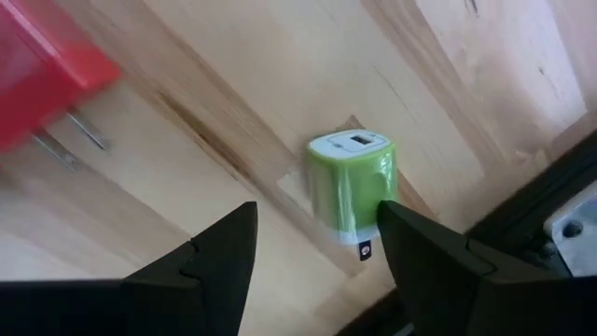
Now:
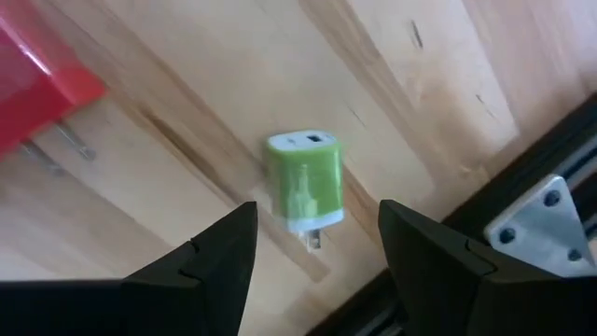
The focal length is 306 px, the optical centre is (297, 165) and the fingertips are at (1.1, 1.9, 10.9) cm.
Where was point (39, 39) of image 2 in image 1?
[44, 18]
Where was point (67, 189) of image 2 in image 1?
[86, 181]
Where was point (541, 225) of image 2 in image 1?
out of view
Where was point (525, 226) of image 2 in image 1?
[593, 219]
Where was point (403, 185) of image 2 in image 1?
[449, 173]
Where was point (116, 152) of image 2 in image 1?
[134, 141]
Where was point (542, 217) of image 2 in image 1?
out of view
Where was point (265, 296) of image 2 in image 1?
[294, 293]
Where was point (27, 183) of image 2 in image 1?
[43, 174]
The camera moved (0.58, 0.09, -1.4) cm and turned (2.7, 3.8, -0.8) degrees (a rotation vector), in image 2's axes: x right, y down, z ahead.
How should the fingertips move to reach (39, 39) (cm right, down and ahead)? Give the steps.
In image 1: (44, 18)
Lens distortion: small
Without the rotation = (44, 18) rotated by (-2.7, -3.8, 0.8) degrees = (16, 24)
Parallax in x = 16 - 39 = -23 px
Pixels from centre = 16 - 297 = -281 px
Depth = (focal length × move right - pixels from centre × move ahead) / parallax = (306 × 0.58 - (-281) × (-1.4)) / (-23) = (177.48 - 393.4) / (-23) = -215.92 / (-23) = 9.4 cm
Right of the camera = (x - centre x) × depth / focal length = (39 - 297) × 9.4 / 306 = -7.9 cm
Down from the camera = (y - centre y) × depth / focal length = (39 - 165) × 9.4 / 306 = -3.9 cm
Offset = (right, down, depth) - fingertips = (-7.9, -3.9, 9.4) - (1.1, 1.9, 10.9) = (-9.0, -5.8, -1.5) cm
If I closed now, would that point be between the fingertips? no
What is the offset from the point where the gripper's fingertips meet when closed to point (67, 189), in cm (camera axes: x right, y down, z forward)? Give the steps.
In image 1: (86, 181)
Lens distortion: small
Without the rotation = (86, 181) rotated by (-2.7, -3.8, 0.8) degrees = (53, 193)
Parallax in x = 53 - 67 = -14 px
Pixels from centre = 53 - 297 = -244 px
Depth = (focal length × move right - pixels from centre × move ahead) / parallax = (306 × 0.58 - (-244) × (-1.4)) / (-14) = (177.48 - 341.6) / (-14) = -164.12 / (-14) = 11.7 cm
Right of the camera = (x - centre x) × depth / focal length = (67 - 297) × 11.7 / 306 = -8.8 cm
Down from the camera = (y - centre y) × depth / focal length = (189 - 165) × 11.7 / 306 = 0.9 cm
Offset = (right, down, depth) - fingertips = (-8.8, 0.9, 11.7) - (1.1, 1.9, 10.9) = (-9.9, -1.0, 0.8) cm
If I closed now, would that point be between the fingertips? no
